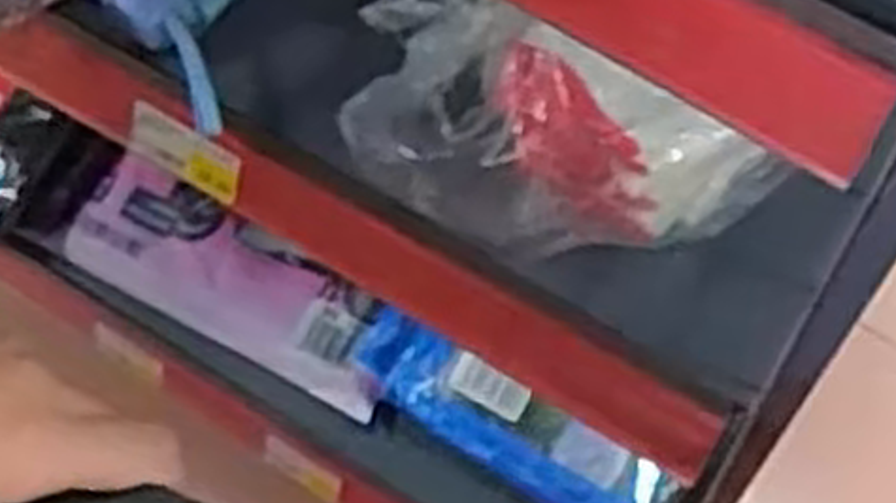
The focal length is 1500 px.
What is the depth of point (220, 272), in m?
1.014
